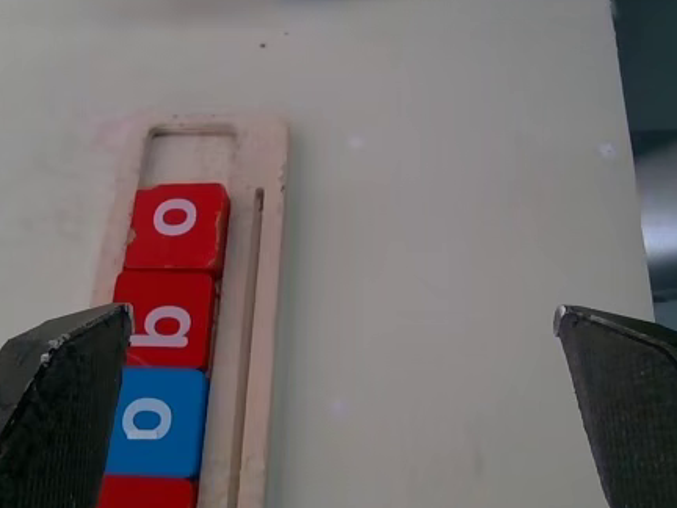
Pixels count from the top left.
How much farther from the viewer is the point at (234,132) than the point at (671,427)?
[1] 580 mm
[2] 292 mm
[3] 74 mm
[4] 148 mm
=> [4] 148 mm
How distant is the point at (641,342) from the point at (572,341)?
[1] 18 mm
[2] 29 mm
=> [1] 18 mm
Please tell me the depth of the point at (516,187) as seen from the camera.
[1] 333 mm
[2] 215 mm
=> [2] 215 mm
